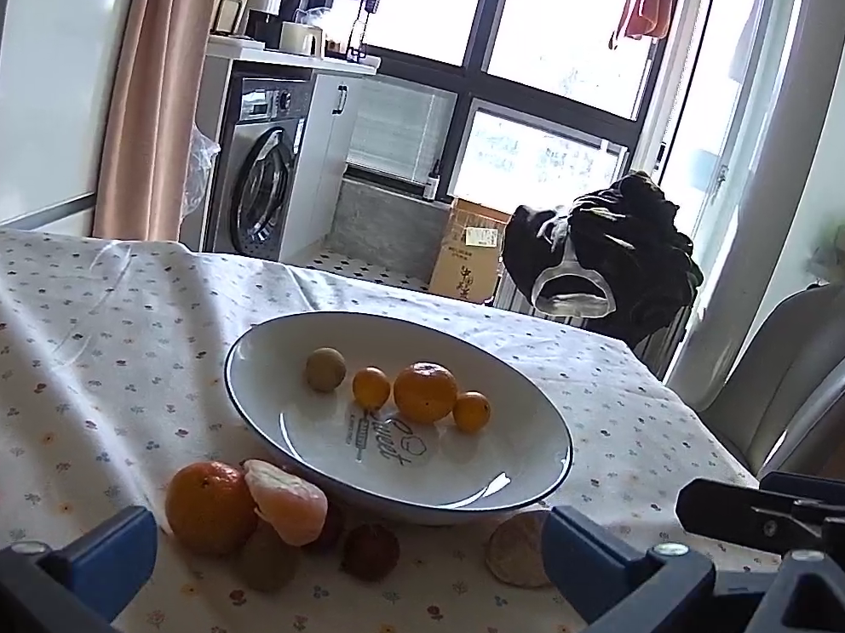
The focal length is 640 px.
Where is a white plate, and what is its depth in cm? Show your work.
Pixel: (412, 472)
Edges: (233, 347), (558, 485)
Span in pixels = √((558 − 233)² + (485 − 347)²) = 353 px
Real span ≈ 20.2 cm
Distance from the camera = focal length × real span ÷ span in pixels = 640 × 20.2 ÷ 353 = 36.6 cm
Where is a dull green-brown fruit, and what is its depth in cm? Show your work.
Pixel: (266, 565)
Edges: (244, 545), (291, 579)
Span in pixels = √((291 − 244)² + (579 − 545)²) = 58 px
Real span ≈ 2.5 cm
Distance from the camera = focal length × real span ÷ span in pixels = 640 × 2.5 ÷ 58 = 27.6 cm
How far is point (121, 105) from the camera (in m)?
1.147
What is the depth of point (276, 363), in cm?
39.8
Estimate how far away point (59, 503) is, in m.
0.273
